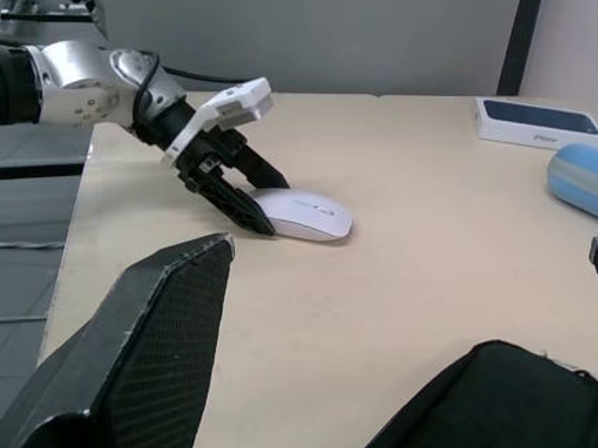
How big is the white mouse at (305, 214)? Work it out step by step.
Actual span ≈ 7.8 cm
Opposite edges: (262, 208), (350, 222)
Span in pixels = sqrt((350 - 262)^2 + (222 - 208)^2) = 89 px
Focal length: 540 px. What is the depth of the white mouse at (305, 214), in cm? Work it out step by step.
Depth = focal length * actual span / span in pixels = 540 * 7.8 / 89 = 47.3 cm
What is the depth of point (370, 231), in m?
0.491
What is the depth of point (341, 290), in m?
0.413
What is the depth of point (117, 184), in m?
0.470
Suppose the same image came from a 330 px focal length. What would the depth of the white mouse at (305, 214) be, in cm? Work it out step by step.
Depth = focal length * actual span / span in pixels = 330 * 7.8 / 89 = 28.9 cm
